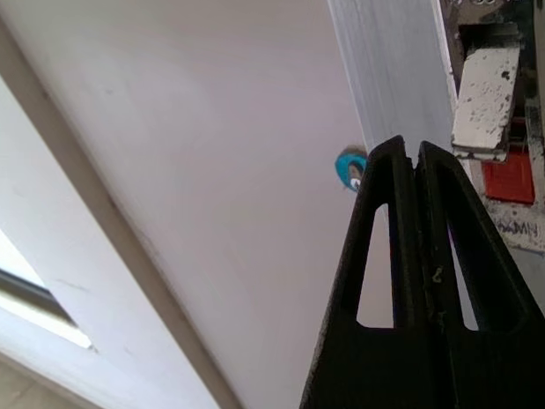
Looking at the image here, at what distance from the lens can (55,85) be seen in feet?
2.63

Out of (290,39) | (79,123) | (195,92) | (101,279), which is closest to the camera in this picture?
(290,39)

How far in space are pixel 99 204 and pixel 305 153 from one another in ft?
1.54

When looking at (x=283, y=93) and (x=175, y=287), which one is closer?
(x=283, y=93)

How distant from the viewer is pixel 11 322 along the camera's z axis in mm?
1875

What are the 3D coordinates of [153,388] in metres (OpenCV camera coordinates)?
(-0.275, 0.437, 1.447)

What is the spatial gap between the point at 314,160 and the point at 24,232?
823mm

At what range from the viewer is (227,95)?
0.58 m

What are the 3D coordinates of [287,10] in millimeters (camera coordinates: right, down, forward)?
(13, -159, 461)

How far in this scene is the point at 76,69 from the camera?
2.414 ft

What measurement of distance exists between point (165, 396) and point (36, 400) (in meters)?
1.00

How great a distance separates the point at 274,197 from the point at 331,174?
0.356 feet

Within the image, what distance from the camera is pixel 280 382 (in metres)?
1.04

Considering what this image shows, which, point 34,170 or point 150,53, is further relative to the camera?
point 34,170

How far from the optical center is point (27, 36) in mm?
761

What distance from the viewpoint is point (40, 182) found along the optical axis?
97.1cm

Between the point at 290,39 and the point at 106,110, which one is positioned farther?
the point at 106,110

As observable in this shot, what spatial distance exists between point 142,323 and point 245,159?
61.6 centimetres

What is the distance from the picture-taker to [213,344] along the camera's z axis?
1.11 meters

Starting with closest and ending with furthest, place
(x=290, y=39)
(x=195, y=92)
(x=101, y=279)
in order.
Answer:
(x=290, y=39)
(x=195, y=92)
(x=101, y=279)

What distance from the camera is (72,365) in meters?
1.82

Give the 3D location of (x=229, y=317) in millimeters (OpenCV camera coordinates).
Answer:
(-66, 186, 977)

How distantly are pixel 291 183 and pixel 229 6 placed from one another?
201 mm
